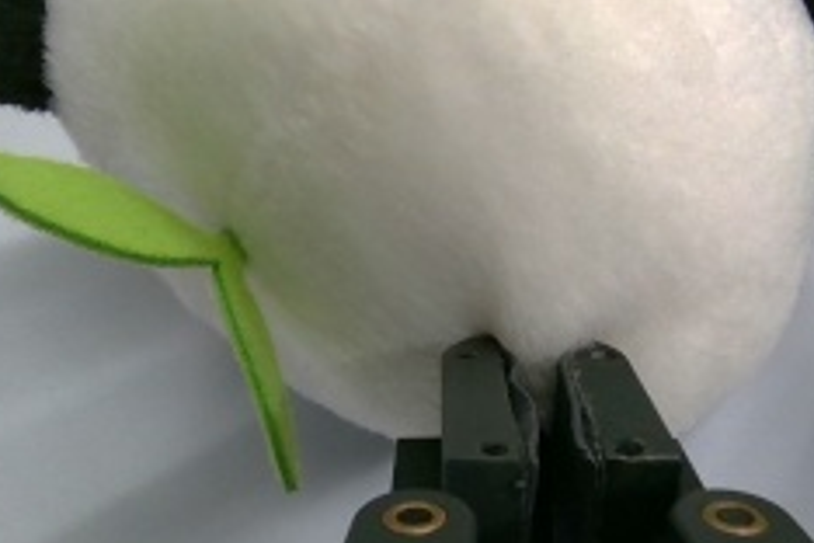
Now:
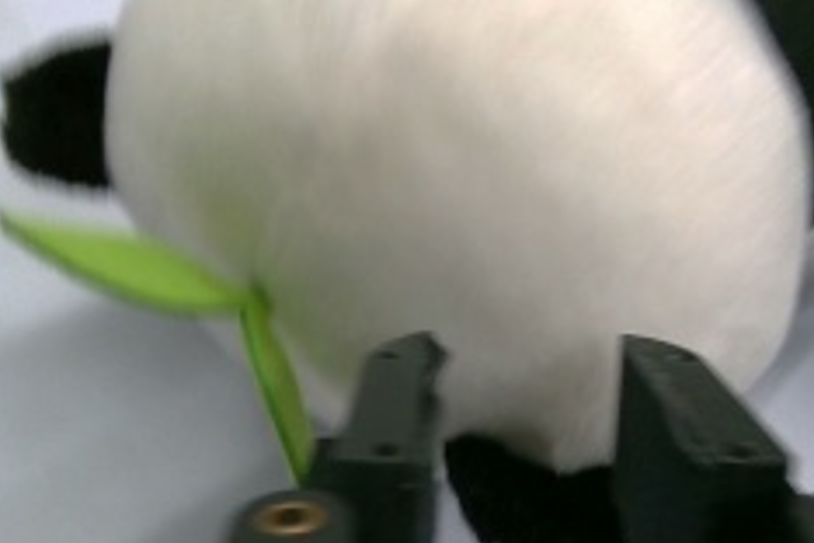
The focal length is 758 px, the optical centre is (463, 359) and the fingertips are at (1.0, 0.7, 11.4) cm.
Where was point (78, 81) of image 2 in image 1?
out of view
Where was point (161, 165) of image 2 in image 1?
[118, 80]
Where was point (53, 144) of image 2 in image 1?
out of view
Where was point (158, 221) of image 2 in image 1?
[112, 148]
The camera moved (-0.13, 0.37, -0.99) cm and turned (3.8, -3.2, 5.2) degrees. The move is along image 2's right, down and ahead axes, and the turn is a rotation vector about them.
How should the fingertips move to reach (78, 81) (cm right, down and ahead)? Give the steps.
Same point in image 1: out of view, so can't triangulate
Estimated depth ≈ 13.0 cm
Right of the camera = (x - centre x) · depth / focal length = (78 - 463) · 13.0 / 758 = -6.6 cm
Down from the camera = (y - centre y) · depth / focal length = (81 - 359) · 13.0 / 758 = -4.8 cm
Offset = (right, down, depth) - fingertips = (-6.6, -4.8, 13.0) - (1.0, 0.7, 11.4) = (-7.6, -5.5, 1.6) cm
Between the fingers? no
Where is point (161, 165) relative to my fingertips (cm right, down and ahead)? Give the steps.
Same point in image 1: (118, 80)
Lens distortion: small
Without the rotation = (118, 80) rotated by (-3.8, 3.2, -5.2) degrees = (154, 170)
Disparity in x = 154 - 161 = -7 px, too small to triangulate
Estimated depth ≈ 11.8 cm
Right of the camera = (x - centre x) · depth / focal length = (161 - 463) · 11.8 / 758 = -4.7 cm
Down from the camera = (y - centre y) · depth / focal length = (165 - 359) · 11.8 / 758 = -3.0 cm
Offset = (right, down, depth) - fingertips = (-4.7, -3.0, 11.8) - (1.0, 0.7, 11.4) = (-5.7, -3.7, 0.4) cm
Between the fingers? no
